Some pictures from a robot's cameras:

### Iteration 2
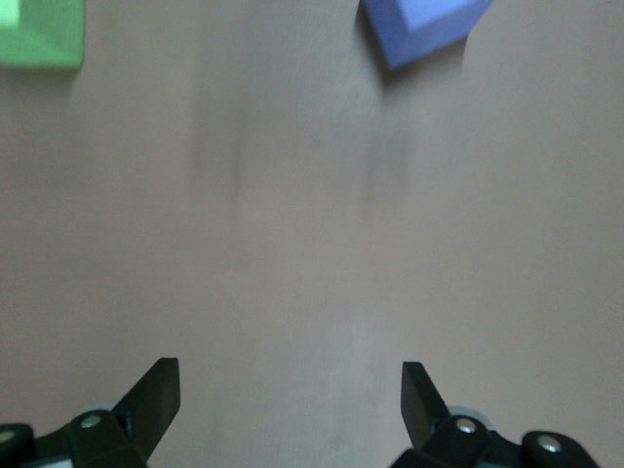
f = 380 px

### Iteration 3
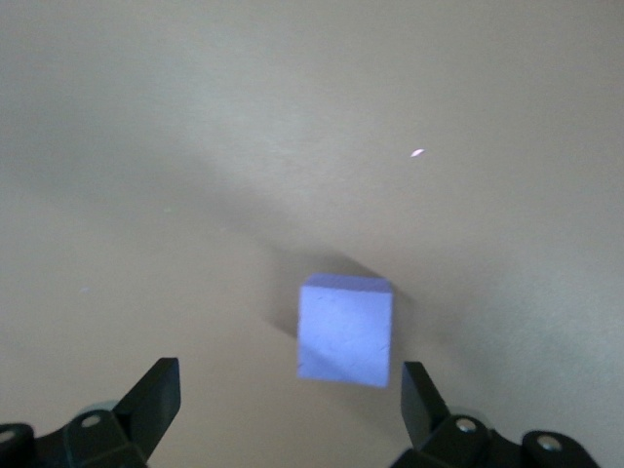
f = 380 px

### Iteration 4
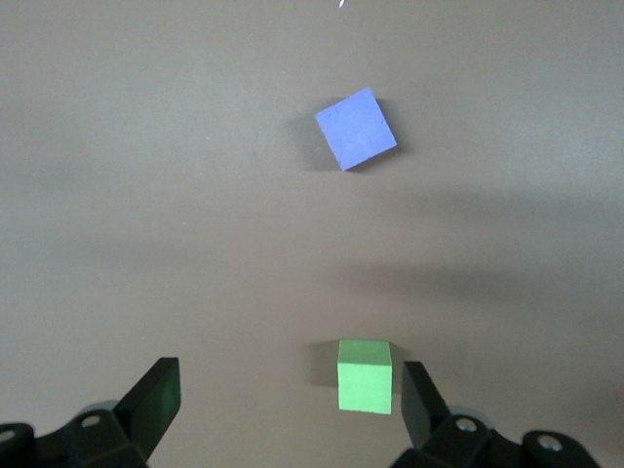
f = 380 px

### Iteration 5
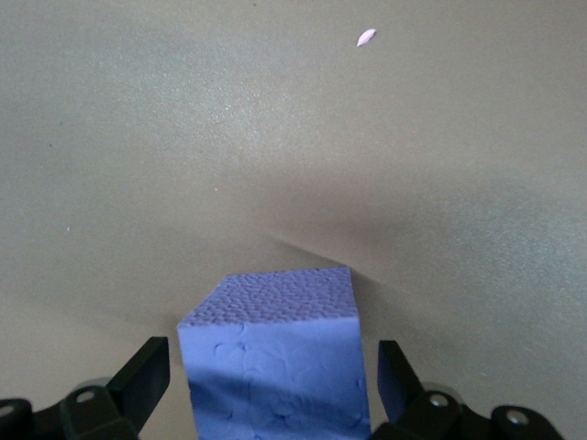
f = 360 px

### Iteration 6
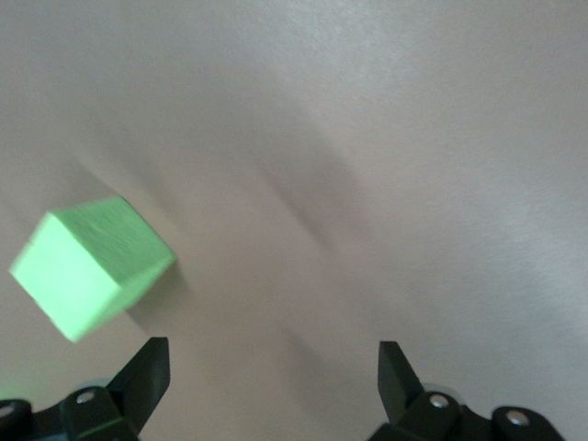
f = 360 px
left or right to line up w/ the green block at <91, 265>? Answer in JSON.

{"estimate": "left"}

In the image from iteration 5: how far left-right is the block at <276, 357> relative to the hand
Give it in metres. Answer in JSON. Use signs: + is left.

{"left_m": -0.004}

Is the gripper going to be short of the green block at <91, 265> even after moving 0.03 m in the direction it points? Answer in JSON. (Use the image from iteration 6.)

{"estimate": true}

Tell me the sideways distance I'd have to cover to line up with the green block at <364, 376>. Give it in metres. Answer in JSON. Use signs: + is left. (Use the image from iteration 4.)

{"left_m": -0.065}

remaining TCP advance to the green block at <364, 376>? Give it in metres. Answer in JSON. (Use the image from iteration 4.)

{"estimate_m": 0.248}

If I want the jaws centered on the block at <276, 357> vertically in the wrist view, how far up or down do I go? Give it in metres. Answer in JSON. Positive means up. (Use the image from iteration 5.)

{"up_m": 0.024}

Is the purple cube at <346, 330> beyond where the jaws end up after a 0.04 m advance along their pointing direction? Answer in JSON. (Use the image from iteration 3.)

{"estimate": true}

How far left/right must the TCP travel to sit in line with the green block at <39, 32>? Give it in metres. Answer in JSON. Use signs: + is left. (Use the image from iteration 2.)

{"left_m": 0.171}

